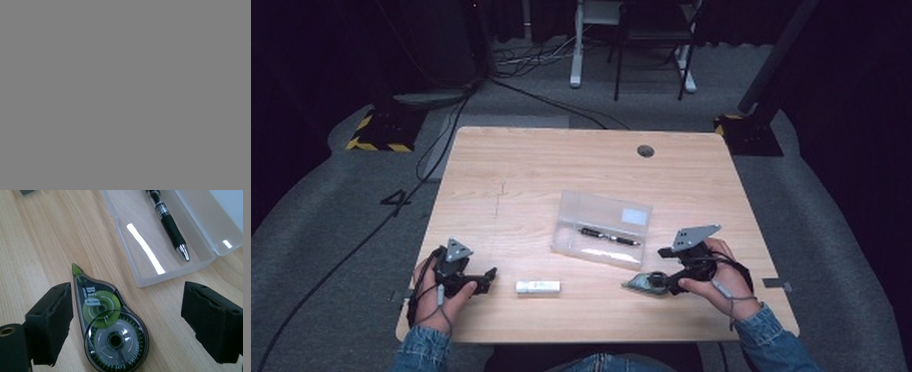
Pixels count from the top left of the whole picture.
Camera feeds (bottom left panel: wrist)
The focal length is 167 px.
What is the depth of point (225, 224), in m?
0.18
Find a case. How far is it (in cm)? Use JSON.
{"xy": [142, 234], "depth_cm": 17.8}
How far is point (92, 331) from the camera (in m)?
0.13
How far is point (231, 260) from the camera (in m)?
0.16
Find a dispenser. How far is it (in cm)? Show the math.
Location: (111, 330)
Opposite edges: (79, 321), (132, 312)
Apparent span = √((132 - 79)² + (321 - 312)²) = 54 px
Real span ≈ 4.4 cm
Distance from the camera = focal length · real span / apparent span = 167 · 4.4 / 54 = 13.6 cm
